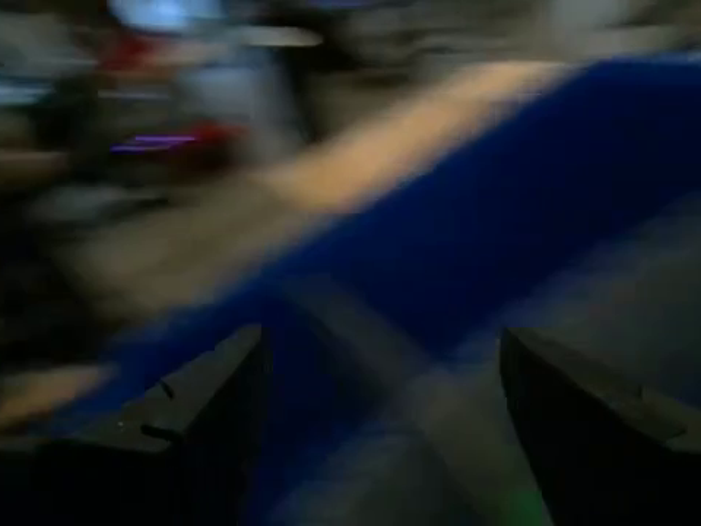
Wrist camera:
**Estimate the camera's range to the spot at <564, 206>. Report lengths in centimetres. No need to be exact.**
About 53 cm

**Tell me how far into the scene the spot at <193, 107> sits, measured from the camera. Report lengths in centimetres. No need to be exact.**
About 345 cm

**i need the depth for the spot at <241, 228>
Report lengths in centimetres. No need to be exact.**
About 268 cm

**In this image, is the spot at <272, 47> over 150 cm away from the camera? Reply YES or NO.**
YES

